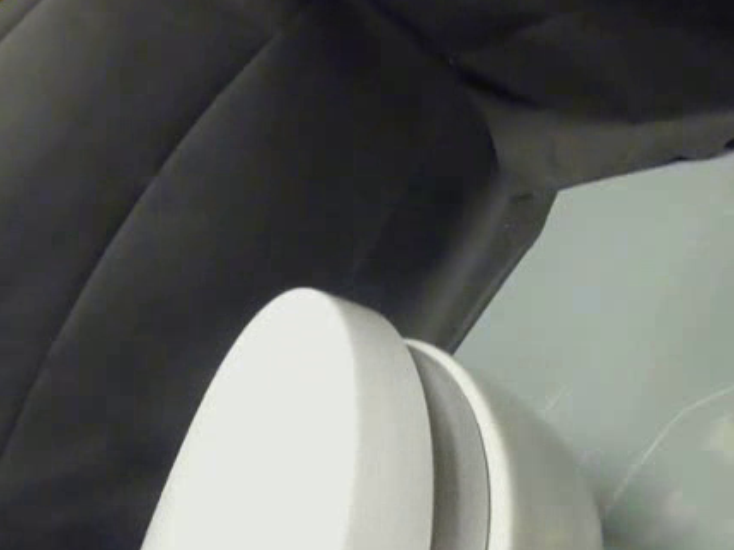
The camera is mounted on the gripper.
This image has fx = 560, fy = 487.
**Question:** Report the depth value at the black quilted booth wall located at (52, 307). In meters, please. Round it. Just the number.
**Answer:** 0.67

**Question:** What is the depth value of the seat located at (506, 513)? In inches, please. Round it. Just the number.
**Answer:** 6

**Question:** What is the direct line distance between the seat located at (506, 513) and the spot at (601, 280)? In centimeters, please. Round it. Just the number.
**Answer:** 48

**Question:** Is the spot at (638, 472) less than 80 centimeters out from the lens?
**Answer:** Yes

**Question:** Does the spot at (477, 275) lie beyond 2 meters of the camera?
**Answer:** No

